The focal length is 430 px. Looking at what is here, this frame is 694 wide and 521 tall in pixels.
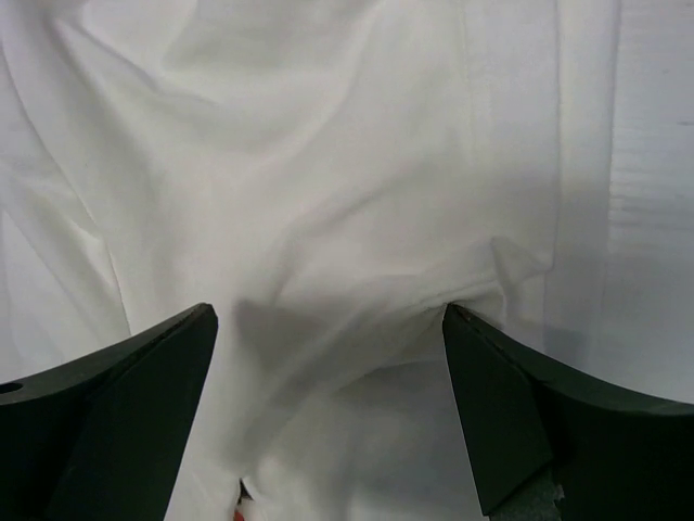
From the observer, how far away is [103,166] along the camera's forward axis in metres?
0.206

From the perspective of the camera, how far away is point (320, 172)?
0.548ft

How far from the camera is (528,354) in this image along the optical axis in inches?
3.89

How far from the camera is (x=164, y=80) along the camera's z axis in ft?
0.624

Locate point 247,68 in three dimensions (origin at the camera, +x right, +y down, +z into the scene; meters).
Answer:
(-0.041, -0.082, 0.175)

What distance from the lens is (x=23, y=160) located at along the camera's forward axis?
225 mm

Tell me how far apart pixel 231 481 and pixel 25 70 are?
0.763 feet

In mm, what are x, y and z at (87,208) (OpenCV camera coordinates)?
(-131, -29, 212)

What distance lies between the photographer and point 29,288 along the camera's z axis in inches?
9.15

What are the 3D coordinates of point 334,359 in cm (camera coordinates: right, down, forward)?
(-0.5, 3.6, 16.7)

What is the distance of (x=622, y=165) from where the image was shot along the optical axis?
13.3 cm

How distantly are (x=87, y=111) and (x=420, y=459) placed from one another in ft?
0.724

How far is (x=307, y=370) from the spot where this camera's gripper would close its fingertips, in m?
0.035

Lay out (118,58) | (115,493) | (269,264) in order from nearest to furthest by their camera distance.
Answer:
1. (115,493)
2. (269,264)
3. (118,58)

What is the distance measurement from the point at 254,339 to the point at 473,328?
0.097 m

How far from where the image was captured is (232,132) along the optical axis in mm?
180

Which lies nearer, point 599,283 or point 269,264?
point 599,283

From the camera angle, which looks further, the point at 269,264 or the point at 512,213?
the point at 269,264

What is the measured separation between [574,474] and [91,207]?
0.228 meters

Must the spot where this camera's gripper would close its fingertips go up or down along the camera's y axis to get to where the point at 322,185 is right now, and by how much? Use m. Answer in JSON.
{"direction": "up", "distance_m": 0.049}

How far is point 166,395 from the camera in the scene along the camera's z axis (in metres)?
0.110

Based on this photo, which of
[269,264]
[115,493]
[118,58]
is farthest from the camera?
[118,58]

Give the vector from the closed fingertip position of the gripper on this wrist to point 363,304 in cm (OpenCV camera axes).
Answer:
(1.2, -0.3, 0.9)

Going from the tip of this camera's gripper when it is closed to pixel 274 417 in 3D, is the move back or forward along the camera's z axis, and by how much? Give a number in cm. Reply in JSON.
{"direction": "forward", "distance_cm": 3.3}

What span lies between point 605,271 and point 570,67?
0.220ft

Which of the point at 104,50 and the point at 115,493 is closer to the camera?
the point at 115,493

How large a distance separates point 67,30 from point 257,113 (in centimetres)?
11.9
